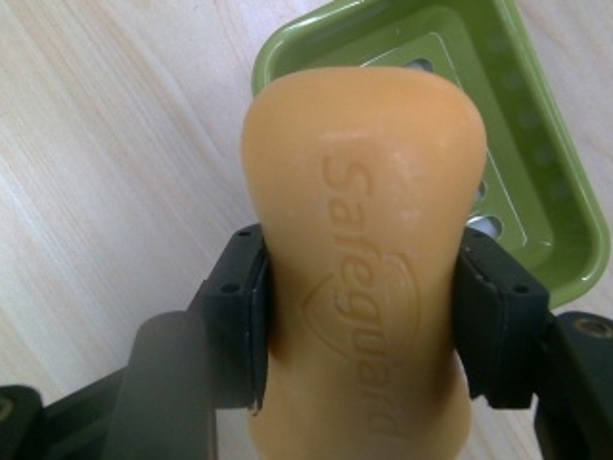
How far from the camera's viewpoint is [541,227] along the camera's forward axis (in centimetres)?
16.0

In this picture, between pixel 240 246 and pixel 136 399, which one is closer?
pixel 136 399

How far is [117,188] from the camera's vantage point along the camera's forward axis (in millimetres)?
185

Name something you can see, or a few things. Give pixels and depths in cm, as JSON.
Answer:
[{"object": "green soap dish", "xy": [548, 181], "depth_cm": 14.9}]

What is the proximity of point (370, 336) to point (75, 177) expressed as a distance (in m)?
0.164

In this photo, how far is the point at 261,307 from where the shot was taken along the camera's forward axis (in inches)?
3.12

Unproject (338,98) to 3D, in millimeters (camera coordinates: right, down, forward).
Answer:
(5, -22, 71)

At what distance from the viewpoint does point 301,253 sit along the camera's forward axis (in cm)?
7.5

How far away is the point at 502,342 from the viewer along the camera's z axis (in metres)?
0.069

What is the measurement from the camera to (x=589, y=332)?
63 millimetres

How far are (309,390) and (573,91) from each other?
16.9cm

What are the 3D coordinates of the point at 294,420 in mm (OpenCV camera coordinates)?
(-3, 40, 87)

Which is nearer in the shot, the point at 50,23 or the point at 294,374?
the point at 294,374

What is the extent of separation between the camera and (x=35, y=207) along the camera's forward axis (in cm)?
18.8

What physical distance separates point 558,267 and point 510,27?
87mm

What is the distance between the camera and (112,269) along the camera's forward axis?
0.617ft

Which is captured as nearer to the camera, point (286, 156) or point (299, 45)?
point (286, 156)

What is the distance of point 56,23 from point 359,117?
17.7cm
